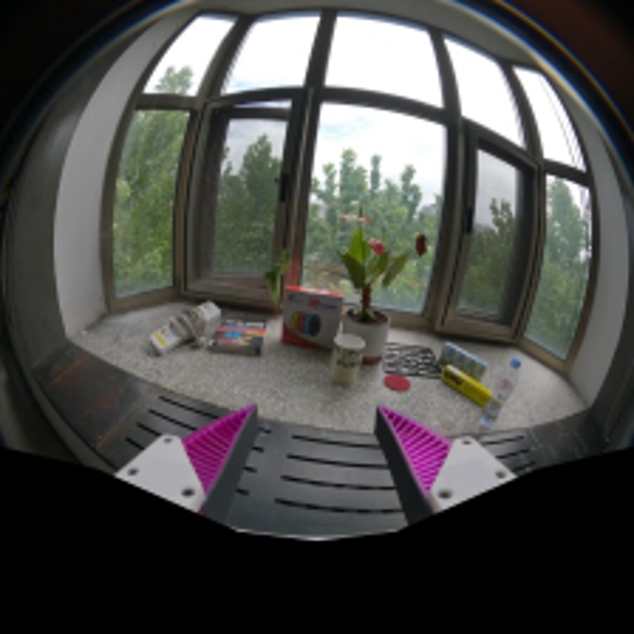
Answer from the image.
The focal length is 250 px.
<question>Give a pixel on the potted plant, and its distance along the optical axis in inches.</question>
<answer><372, 278>, 33in</answer>
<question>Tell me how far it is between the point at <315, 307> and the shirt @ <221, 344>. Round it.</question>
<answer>I don't see the shirt anywhere in the frame.</answer>
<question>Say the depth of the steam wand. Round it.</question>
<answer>I don't see any steam wand in this image.</answer>
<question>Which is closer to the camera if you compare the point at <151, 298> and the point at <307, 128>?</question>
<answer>Pretty sure it's the point at <307, 128>.</answer>
